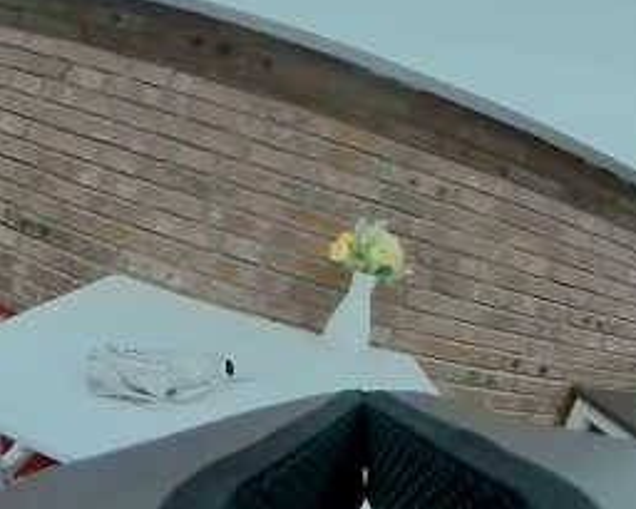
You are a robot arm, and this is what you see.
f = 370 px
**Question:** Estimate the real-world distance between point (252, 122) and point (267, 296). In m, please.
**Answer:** 0.426 m

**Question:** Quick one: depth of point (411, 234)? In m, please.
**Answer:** 0.924 m

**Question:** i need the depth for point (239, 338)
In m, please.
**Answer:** 0.787 m

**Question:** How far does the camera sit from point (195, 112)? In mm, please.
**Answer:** 855 mm

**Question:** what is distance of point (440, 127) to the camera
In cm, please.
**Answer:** 88.8 cm

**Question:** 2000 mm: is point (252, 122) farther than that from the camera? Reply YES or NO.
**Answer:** NO

